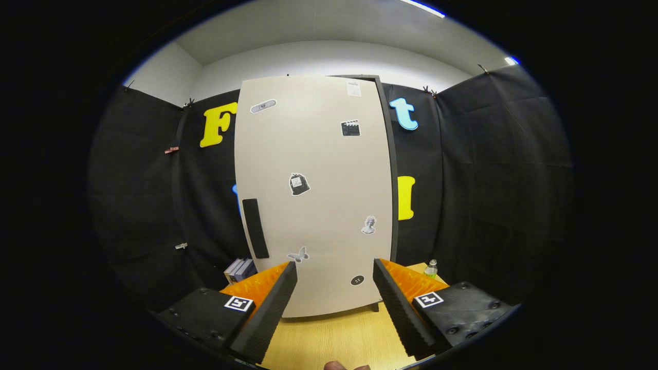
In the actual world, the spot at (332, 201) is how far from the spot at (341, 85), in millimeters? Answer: 329 mm
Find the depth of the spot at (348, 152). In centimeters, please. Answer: 36.2 cm
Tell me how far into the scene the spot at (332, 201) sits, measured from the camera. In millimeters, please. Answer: 361 mm
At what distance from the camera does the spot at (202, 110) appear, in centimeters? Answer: 74.8 cm
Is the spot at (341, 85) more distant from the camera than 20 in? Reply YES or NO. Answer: NO
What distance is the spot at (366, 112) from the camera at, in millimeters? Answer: 368 mm
